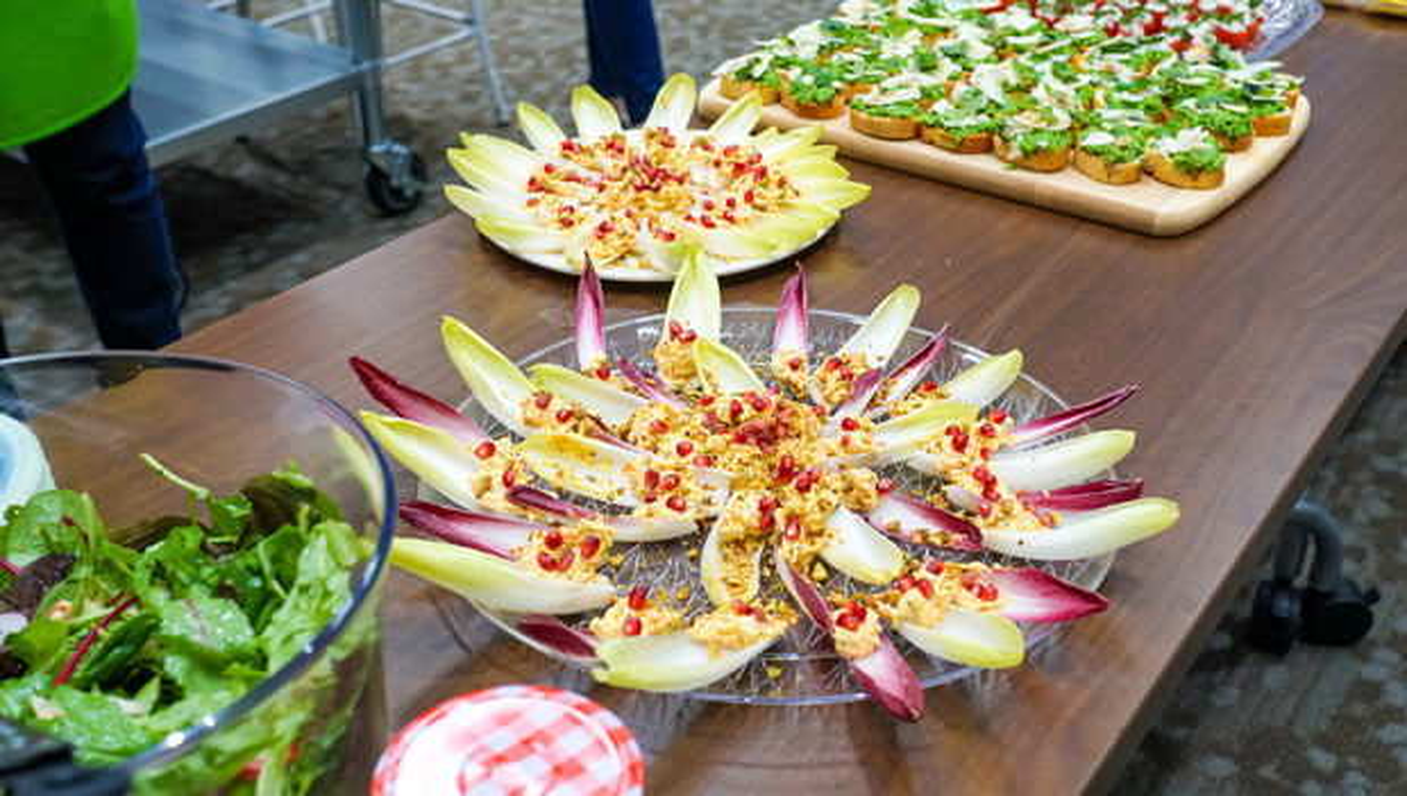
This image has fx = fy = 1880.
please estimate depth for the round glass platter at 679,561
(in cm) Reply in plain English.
The camera sees the round glass platter at 679,561 at a depth of 104.7 cm.

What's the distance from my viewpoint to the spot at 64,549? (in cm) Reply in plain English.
The estimated depth of the spot at 64,549 from the camera is 94.5 cm.

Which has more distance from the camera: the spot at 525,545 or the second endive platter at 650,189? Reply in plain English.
For the second endive platter at 650,189 versus the spot at 525,545, the deeper object is the second endive platter at 650,189.

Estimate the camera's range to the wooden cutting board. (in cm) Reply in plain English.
The range from the camera to the wooden cutting board is 145.8 cm.

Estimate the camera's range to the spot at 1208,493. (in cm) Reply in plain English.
Measured from the camera, the spot at 1208,493 is 111.6 cm away.

